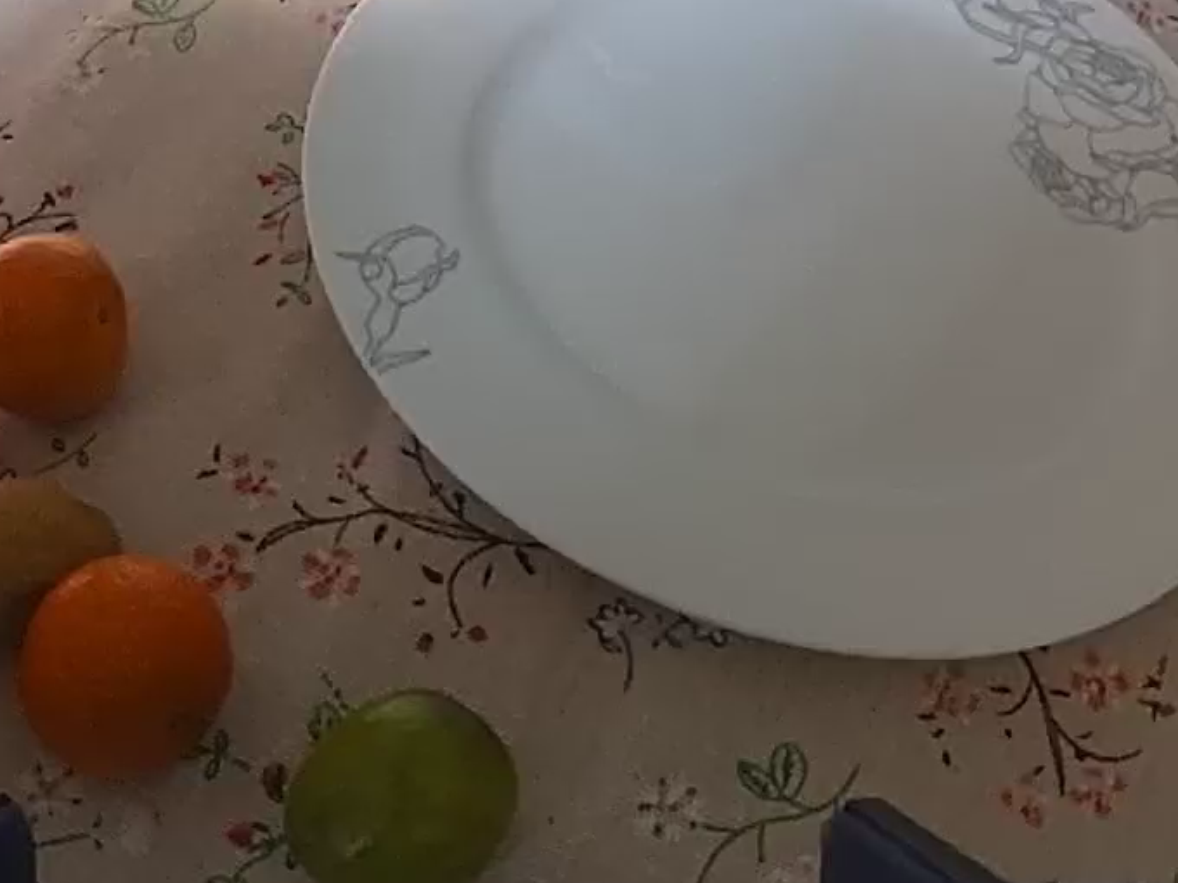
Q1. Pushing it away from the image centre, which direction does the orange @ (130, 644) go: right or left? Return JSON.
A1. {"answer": "left"}

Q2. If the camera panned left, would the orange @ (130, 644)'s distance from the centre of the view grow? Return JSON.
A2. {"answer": "no"}

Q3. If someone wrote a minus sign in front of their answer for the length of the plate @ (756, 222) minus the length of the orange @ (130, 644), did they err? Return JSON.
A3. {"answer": "yes"}

